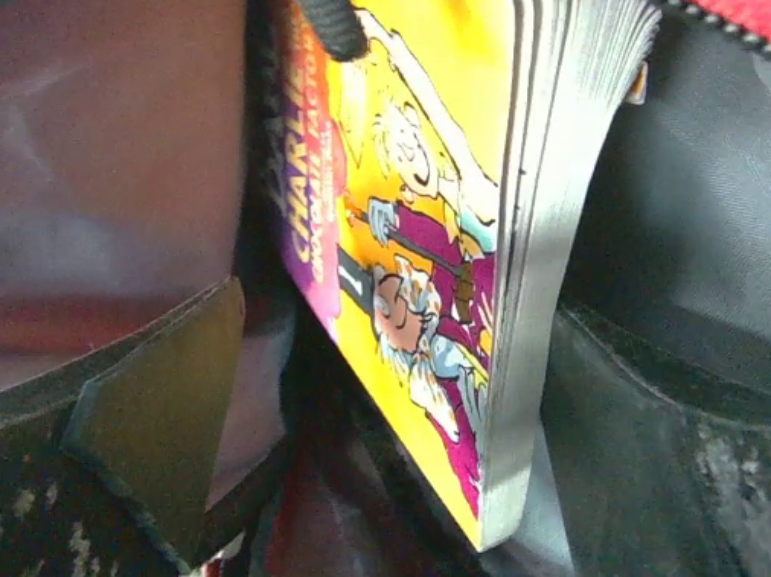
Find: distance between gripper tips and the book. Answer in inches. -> 2.8 in.
